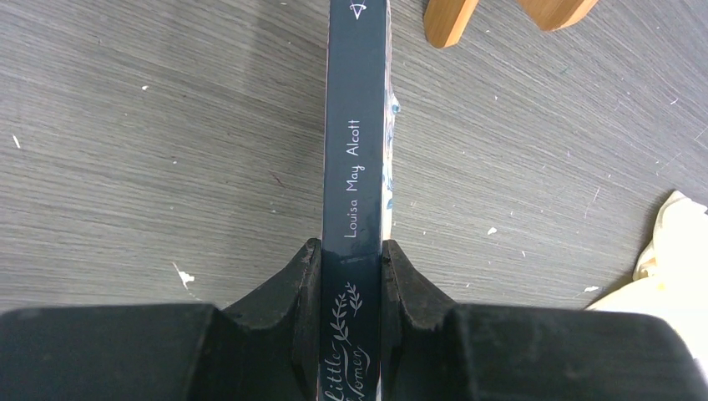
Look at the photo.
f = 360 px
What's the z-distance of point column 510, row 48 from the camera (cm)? 29.5
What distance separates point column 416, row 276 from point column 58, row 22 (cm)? 21.5
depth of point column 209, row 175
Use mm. 236
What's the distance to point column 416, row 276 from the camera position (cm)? 9.9
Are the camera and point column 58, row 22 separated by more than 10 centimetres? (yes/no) yes
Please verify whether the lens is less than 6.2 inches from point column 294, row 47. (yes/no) no
